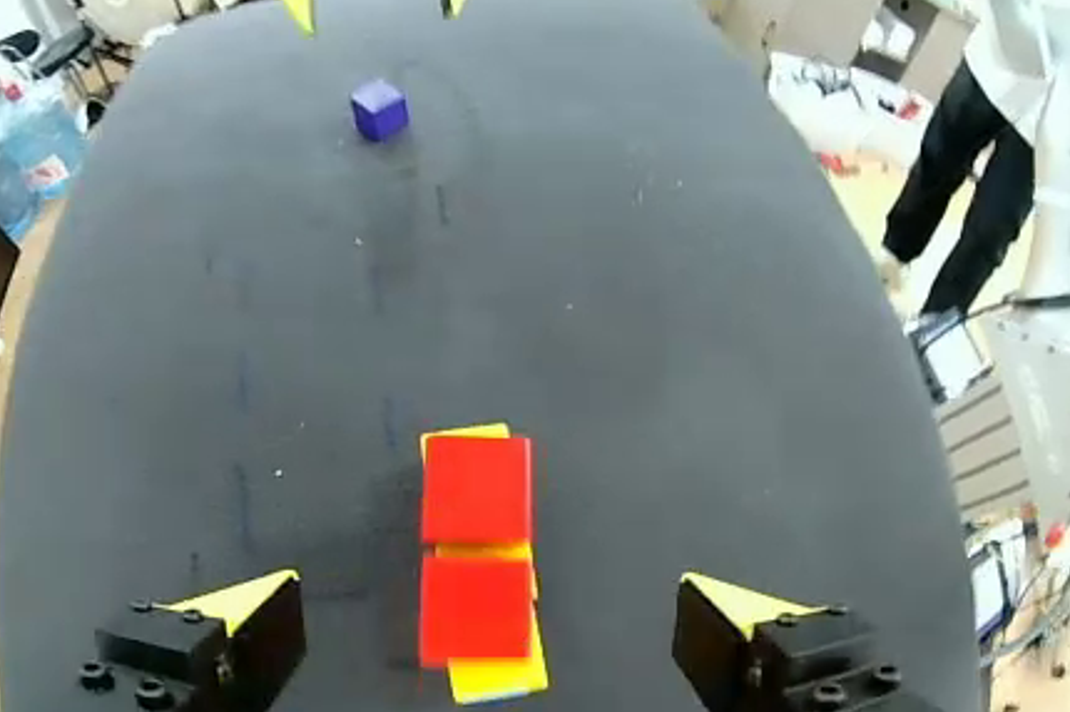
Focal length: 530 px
the placed red cube seen at (476, 476) measured width (centimetres): 3.0
the purple cube seen at (376, 103) or the placed red cube seen at (476, 476) farther away: purple cube
